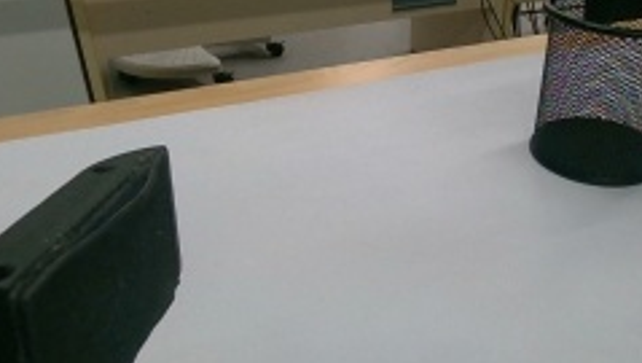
Prompt: how far apart the spot at pixel 565,294 and the spot at pixel 439,342
(in m)
Response: 0.07

Prompt: Tell me: the spot at pixel 106,337 or the spot at pixel 613,345, which is nearer the camera?
Response: spot at pixel 106,337

Prompt: What distance separates the spot at pixel 267,256 from the spot at pixel 613,345, in m?
Response: 0.16

